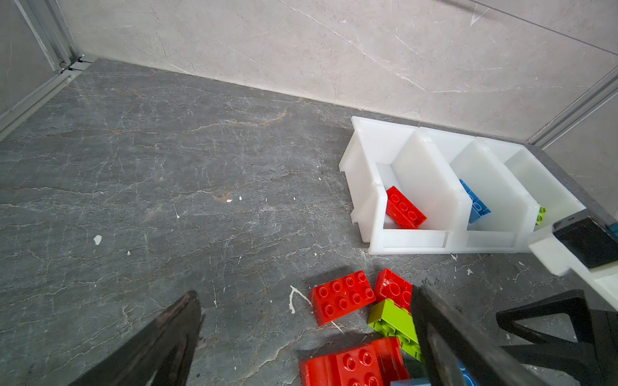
Between the blue two-by-four studded plastic brick at pixel (479, 211) and the red two-by-four brick at pixel (344, 295), which object is the farther one from the gripper's fingertips?
The blue two-by-four studded plastic brick.
As pictured, is the lime green lego at pixel (389, 320) to the left or the right of the gripper fingers?
Right.
Which vertical image direction should the gripper follow to line up with the lime green lego at pixel (389, 320)?
Down.
To reach the blue two-by-four studded plastic brick at pixel (479, 211), which is stationary, would the lime green lego at pixel (389, 320) move closer to the camera or farther from the camera?
Farther.
